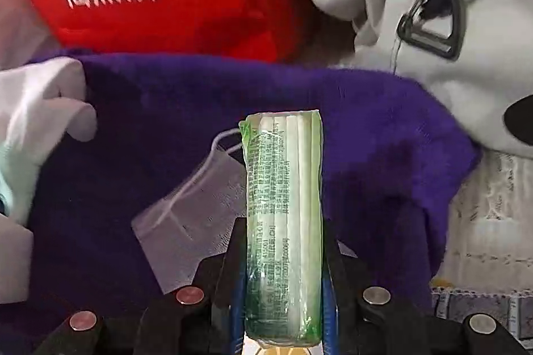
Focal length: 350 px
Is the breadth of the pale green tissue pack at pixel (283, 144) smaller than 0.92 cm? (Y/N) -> N.
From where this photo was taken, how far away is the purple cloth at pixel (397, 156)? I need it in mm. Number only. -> 163
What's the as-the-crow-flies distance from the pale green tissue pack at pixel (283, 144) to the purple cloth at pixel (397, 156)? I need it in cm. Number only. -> 7.8
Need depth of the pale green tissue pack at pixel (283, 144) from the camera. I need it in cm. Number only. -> 10.8
